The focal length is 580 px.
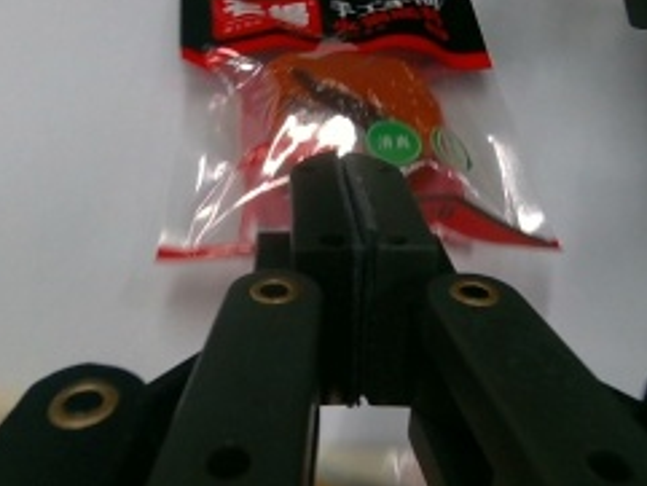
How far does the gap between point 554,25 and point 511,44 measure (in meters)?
0.03

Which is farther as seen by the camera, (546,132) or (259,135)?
(546,132)

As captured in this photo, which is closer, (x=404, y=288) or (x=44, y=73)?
(x=404, y=288)

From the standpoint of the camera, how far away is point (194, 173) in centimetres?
19.4

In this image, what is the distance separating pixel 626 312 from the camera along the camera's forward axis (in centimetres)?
18.4

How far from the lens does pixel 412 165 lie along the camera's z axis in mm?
173

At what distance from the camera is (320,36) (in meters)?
0.21

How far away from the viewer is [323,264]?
0.259ft

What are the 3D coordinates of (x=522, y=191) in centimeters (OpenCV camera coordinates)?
(6.8, -1.8, 20.3)

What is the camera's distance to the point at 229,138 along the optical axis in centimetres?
19.3

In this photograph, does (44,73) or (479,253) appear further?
(44,73)

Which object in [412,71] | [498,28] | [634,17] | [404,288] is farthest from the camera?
[498,28]

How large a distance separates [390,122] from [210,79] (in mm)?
77

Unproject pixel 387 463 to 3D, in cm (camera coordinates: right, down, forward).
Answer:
(1.6, 5.3, 14.5)

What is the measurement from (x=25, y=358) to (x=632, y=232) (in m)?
0.19

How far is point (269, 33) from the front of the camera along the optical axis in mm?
213

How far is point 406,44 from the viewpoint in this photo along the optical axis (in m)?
0.21

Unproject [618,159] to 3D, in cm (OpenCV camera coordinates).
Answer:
(10.7, -3.0, 21.4)

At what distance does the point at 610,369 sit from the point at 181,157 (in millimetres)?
150

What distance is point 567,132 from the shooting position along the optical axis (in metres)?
0.22

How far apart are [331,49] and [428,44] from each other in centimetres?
3.8

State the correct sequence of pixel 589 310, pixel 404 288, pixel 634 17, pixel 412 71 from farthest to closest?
1. pixel 412 71
2. pixel 589 310
3. pixel 634 17
4. pixel 404 288

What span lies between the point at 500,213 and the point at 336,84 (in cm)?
6.9
